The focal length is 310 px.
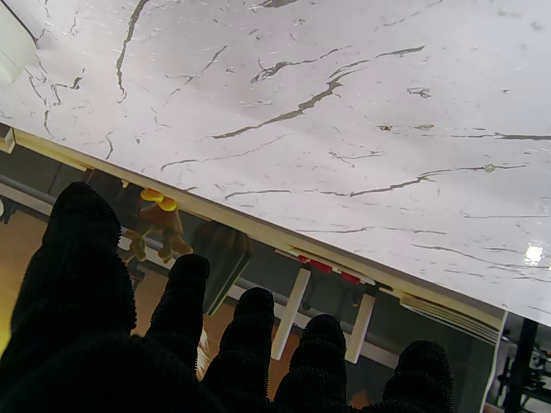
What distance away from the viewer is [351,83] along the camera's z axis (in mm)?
146

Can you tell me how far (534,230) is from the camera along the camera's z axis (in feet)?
0.656

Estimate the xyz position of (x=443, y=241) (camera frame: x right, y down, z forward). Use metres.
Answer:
(0.127, 0.027, 0.258)

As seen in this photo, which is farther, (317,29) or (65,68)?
(65,68)

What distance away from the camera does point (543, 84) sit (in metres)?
0.119

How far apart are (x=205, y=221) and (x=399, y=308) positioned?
424 mm

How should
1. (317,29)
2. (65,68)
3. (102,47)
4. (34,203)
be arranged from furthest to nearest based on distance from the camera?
(34,203) → (65,68) → (102,47) → (317,29)

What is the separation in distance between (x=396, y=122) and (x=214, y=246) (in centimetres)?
54.5

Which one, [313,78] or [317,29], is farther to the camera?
[313,78]

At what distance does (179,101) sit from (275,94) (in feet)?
0.259

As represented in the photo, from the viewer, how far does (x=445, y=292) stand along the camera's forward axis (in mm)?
648

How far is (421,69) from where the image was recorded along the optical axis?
0.128 meters

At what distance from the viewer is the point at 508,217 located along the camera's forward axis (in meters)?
0.198

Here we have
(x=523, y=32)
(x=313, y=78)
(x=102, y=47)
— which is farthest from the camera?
(x=102, y=47)

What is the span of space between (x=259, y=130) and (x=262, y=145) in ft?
0.064

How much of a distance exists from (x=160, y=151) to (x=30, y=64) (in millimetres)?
132

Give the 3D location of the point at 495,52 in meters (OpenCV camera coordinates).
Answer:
(0.071, -0.050, 0.114)

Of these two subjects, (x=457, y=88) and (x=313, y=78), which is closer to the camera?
(x=457, y=88)

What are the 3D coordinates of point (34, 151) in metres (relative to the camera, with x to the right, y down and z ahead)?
(-0.607, -0.139, 0.718)

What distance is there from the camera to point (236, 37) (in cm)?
14.4

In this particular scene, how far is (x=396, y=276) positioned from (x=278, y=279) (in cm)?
22.8

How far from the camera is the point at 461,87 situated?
0.426ft

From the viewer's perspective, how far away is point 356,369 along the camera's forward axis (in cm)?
60.1
